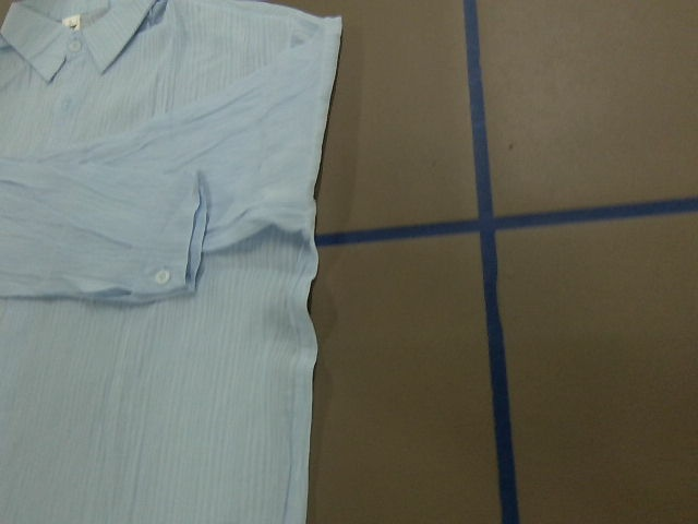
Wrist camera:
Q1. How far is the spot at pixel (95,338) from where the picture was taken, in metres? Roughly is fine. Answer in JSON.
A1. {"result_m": 0.41}

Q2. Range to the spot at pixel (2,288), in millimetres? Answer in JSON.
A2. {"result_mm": 445}

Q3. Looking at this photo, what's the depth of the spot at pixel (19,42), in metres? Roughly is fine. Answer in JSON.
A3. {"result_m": 0.55}

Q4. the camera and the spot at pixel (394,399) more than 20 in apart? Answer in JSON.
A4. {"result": false}

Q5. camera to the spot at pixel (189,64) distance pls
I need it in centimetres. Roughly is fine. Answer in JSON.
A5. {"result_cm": 47}

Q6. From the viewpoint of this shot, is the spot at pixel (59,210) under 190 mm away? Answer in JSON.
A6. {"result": false}

